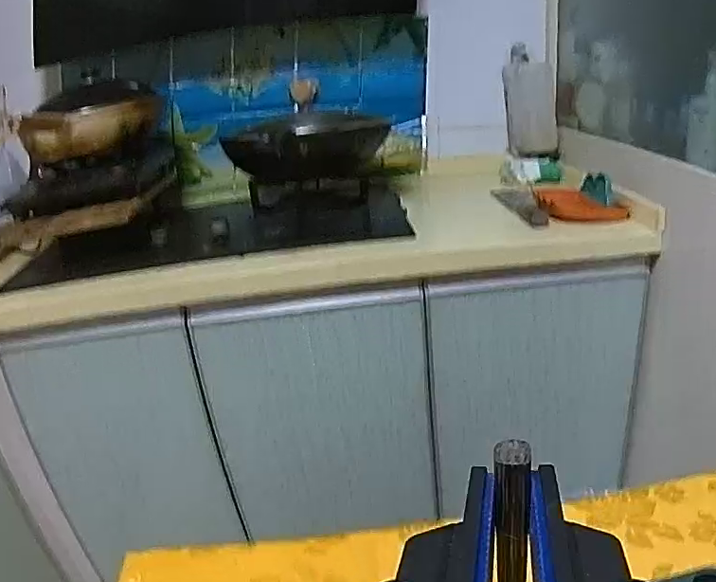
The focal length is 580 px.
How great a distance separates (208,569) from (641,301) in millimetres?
789

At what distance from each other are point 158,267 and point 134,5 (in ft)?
1.990

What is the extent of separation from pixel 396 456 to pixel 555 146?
75.9cm

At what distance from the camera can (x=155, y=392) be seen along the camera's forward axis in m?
0.893

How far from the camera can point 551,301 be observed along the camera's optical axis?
88.7cm

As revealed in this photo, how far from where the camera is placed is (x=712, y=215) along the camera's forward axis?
2.310 feet

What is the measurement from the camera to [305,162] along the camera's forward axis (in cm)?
96.4

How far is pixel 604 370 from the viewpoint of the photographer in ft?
3.102

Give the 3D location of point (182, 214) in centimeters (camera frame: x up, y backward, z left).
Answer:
(15.3, -112.9, 35.6)

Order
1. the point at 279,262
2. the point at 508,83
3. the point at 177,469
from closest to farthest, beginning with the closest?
the point at 279,262, the point at 177,469, the point at 508,83

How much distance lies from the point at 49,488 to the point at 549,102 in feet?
4.244

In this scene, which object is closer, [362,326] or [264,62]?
[362,326]

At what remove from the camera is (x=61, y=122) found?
0.887m

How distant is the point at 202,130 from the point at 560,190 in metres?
0.809

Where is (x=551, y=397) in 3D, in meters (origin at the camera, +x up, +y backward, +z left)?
(-0.184, -0.957, -0.332)

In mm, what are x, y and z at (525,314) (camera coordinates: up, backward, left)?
(-35, -892, -262)

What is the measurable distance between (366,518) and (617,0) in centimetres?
107.5

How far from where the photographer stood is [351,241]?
3.006ft

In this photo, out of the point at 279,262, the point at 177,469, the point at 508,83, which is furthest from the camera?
the point at 508,83

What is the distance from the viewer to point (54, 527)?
38.78 inches

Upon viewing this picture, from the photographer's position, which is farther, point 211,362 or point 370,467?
point 370,467

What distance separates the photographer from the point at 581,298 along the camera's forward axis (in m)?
0.890
